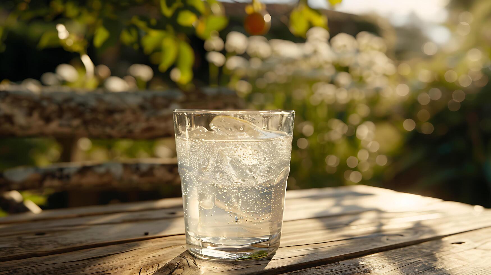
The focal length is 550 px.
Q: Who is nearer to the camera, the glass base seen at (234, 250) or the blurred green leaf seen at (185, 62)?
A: glass base
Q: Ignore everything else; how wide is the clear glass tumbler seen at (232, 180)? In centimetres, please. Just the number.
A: 7.6
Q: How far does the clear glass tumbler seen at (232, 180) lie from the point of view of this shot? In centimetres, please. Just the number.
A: 39.9
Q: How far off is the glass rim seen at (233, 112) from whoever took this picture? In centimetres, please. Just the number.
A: 39.4
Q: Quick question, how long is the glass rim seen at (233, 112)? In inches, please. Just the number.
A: 3.5
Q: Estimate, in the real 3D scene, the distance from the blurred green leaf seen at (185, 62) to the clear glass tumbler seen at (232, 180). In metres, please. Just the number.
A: 0.311
